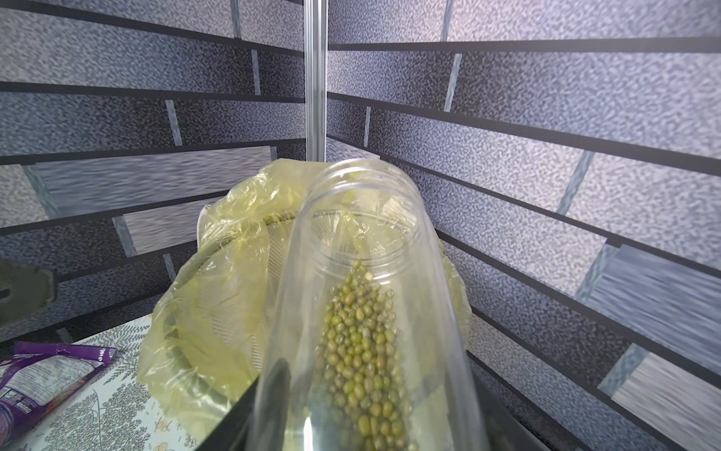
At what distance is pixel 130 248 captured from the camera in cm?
46.3

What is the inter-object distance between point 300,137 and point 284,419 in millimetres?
593

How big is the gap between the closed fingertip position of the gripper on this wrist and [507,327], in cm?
38.8

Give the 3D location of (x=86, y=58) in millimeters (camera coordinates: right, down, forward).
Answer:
(-376, -213, 341)

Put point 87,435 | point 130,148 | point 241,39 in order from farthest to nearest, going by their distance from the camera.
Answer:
point 241,39 > point 130,148 > point 87,435

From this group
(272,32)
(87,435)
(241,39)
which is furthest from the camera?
(272,32)

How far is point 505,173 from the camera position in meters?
0.347

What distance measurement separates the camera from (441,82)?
378mm

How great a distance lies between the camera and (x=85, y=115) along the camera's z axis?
361 millimetres

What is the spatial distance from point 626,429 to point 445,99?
468mm

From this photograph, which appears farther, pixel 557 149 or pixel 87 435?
pixel 87 435

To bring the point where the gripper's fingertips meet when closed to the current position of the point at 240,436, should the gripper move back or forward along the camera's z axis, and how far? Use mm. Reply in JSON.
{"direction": "back", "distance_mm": 31}

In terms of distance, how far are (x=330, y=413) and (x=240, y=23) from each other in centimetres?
56.8

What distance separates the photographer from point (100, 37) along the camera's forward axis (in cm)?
34.2

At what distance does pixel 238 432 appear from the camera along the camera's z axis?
0.211ft

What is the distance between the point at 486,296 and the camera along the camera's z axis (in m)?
0.409

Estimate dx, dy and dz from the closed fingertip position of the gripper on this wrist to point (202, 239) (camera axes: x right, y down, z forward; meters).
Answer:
(-0.146, -0.041, 0.132)

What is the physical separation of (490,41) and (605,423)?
487 mm

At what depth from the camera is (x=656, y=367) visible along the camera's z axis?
0.926 ft

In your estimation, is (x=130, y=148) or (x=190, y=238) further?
(x=190, y=238)

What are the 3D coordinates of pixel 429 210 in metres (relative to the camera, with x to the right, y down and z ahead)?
(0.117, -0.028, 0.448)

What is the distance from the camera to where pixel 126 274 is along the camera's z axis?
0.476 metres

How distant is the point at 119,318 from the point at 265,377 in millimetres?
625

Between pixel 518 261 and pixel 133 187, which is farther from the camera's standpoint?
pixel 133 187

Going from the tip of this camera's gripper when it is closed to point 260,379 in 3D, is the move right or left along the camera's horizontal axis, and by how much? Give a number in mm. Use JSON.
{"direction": "left", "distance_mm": 35}

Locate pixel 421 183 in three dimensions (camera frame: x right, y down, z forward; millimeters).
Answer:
(103, -72, 446)

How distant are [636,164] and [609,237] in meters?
0.076
